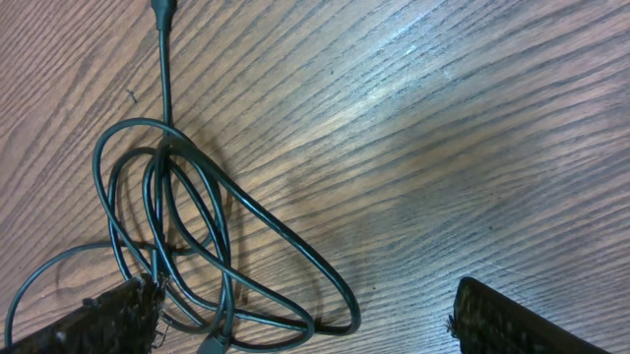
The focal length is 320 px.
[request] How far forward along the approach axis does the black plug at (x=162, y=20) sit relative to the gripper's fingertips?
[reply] 13.3 cm
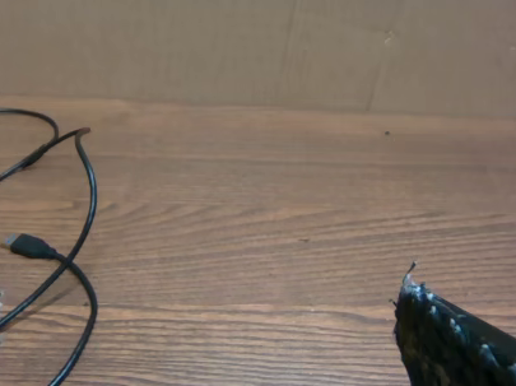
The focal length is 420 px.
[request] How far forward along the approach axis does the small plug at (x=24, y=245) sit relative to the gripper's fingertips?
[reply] 19.6 cm
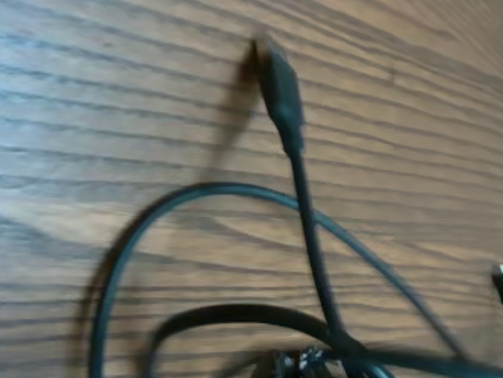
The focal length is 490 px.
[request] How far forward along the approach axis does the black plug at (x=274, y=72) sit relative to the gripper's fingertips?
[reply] 10.0 cm
